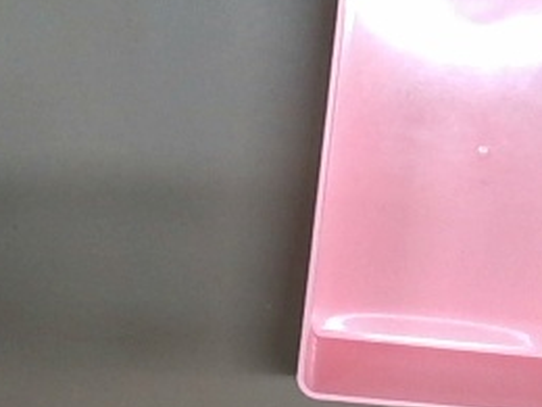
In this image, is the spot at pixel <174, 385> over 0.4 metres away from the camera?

yes

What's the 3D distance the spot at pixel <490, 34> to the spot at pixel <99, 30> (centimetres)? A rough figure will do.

roughly 27 centimetres

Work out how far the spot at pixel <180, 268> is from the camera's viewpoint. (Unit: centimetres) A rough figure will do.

roughly 61 centimetres

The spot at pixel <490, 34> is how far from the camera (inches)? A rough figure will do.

roughly 23 inches

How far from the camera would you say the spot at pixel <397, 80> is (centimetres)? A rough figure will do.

roughly 58 centimetres

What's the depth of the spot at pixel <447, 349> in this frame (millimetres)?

roughly 611 millimetres

